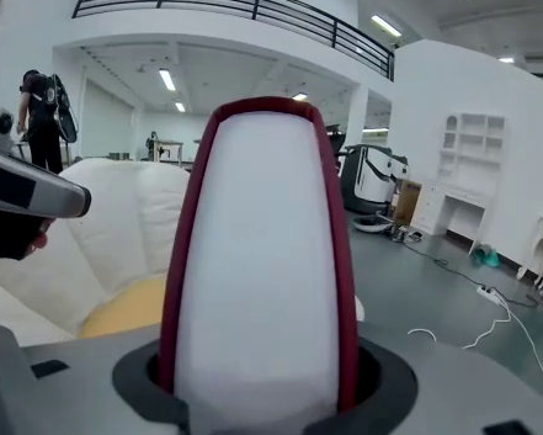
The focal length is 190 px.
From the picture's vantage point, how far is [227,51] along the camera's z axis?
2709 millimetres

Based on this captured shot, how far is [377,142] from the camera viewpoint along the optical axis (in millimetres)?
6169

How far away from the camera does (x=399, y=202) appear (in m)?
2.689

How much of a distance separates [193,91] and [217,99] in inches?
32.18

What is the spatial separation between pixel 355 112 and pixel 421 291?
344.9 cm

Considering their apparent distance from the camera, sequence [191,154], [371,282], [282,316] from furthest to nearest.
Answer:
[191,154] → [371,282] → [282,316]

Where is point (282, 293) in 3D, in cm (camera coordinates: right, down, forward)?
(0.6, 4.1, 9.6)

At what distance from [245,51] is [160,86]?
3458 millimetres

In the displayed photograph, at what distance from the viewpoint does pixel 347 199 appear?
2887 millimetres

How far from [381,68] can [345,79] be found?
53.19 inches

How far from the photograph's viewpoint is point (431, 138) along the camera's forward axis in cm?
250.9

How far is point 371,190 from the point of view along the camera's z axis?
8.509ft

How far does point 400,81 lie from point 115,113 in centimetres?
741.4

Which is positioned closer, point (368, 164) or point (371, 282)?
point (371, 282)

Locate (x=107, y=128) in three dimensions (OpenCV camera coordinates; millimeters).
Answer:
(-4554, -2525, 3883)

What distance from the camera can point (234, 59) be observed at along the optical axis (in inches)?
119.12

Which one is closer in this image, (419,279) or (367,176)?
(419,279)

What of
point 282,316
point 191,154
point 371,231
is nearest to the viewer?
point 282,316

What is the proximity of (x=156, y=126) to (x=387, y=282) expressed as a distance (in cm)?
813.3

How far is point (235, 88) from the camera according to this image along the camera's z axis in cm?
448.2

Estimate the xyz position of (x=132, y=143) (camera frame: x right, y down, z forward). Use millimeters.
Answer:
(-5143, -2786, 5674)

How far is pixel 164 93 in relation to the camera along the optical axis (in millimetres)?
4709

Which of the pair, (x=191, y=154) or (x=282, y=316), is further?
(x=191, y=154)
